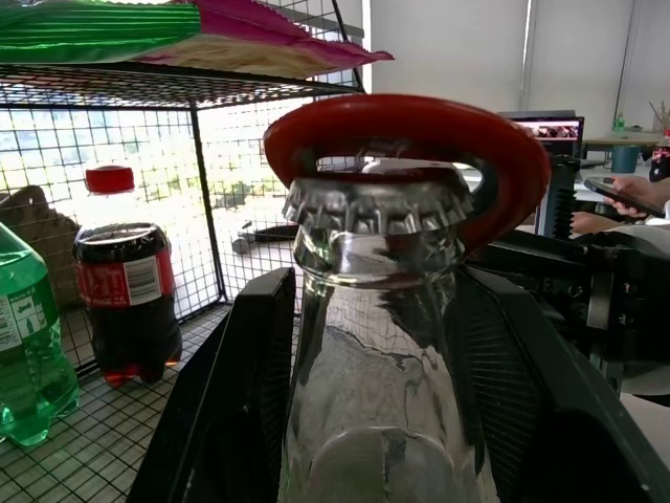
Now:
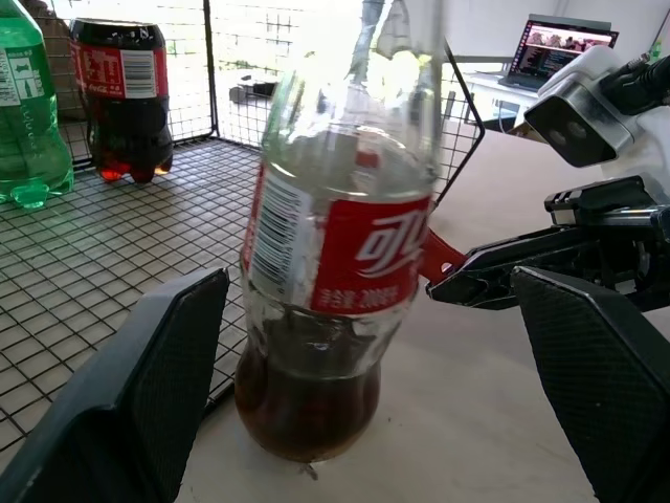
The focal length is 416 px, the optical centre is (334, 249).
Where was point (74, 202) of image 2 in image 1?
[79, 425]
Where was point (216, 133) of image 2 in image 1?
[224, 298]
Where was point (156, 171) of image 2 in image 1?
[166, 364]
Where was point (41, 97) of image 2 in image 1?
[43, 329]
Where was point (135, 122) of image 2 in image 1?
[141, 324]
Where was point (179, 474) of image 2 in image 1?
on the gripper
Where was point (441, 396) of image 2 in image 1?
out of view
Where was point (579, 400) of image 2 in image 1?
on the gripper
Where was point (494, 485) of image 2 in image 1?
out of view
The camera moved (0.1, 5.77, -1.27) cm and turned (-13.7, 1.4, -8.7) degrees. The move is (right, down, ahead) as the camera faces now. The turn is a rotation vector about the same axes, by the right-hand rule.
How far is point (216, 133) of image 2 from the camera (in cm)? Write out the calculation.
Match in image 1: (224, 298)
Lens distortion: small
Without the rotation = (224, 298) rotated by (13.7, -1.4, 8.7) degrees = (214, 180)
Shift in y = 180 - 133 = 47 px
Pixels from centre = 180 - 249 = -69 px
Depth = (focal length × move down - pixels from centre × move ahead) / shift = (416 × 5.77 - (-69) × (-1.27)) / 47 = (2400.32 - 87.63) / 47 = 2312.69 / 47 = 49.2 cm
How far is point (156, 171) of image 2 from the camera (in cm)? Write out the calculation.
Match in image 1: (166, 364)
Lens distortion: small
Without the rotation = (166, 364) rotated by (13.7, -1.4, 8.7) degrees = (151, 236)
Shift in y = 236 - 171 = 65 px
Pixels from centre = 236 - 249 = -13 px
Depth = (focal length × move down - pixels from centre × move ahead) / shift = (416 × 5.77 - (-13) × (-1.27)) / 65 = (2400.32 - 16.51) / 65 = 2383.81 / 65 = 36.7 cm
